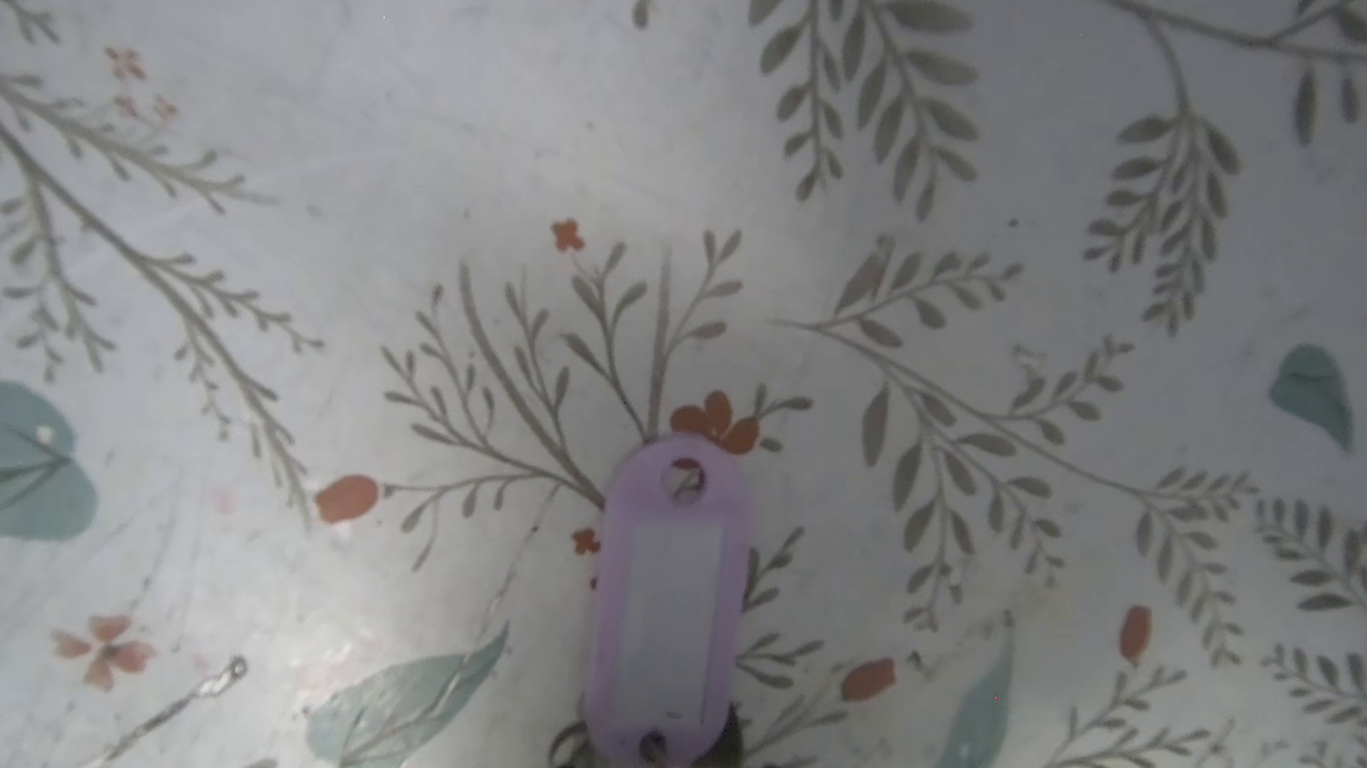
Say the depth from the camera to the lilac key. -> 3.6 inches.
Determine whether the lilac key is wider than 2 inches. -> No.
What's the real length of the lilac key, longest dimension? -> 1.9 inches.
